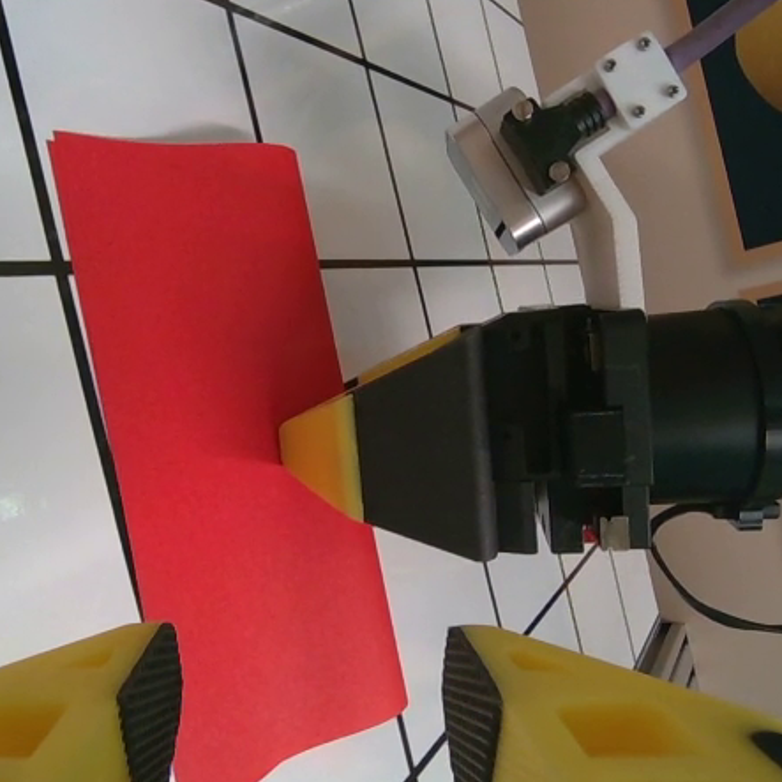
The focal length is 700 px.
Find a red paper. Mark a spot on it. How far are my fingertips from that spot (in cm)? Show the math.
Where the fingertips would meet: at (312, 655), depth ≈ 9.4 cm
Red paper: at (202, 292), depth ≈ 22.2 cm
Forward = object depth - fingertip depth = 22.2 - 9.4 = 12.8 cm
Right of the fingertips ≈ -3.3 cm
Down from the fingertips ≈ -6.9 cm
Distance = √(forward² + right² + down²) = √(12.8² + (-3.3)² + (-6.9)²) = 14.9 cm
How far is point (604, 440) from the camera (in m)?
0.17
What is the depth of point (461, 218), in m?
0.40
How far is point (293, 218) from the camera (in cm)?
26.7
